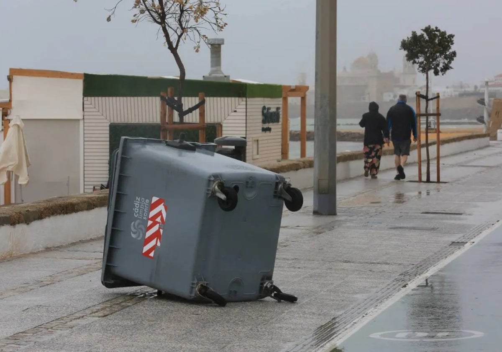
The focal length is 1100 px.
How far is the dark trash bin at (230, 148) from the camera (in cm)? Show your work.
Edge pixels: (213, 142), (246, 142)
True size ≈ 39.2 cm
Size in the image = 246 - 213 = 33 px
Depth = focal length * true size / size in the image = 1100 * 39.2 / 33 = 1306.7 cm
